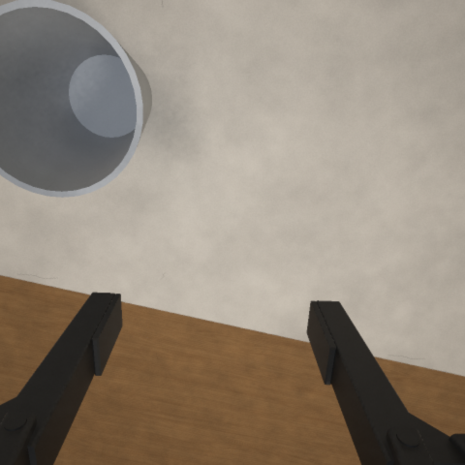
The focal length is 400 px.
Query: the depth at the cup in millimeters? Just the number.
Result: 252
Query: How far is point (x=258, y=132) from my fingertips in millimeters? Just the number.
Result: 174
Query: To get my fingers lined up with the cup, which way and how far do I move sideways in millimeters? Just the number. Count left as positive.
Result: 108
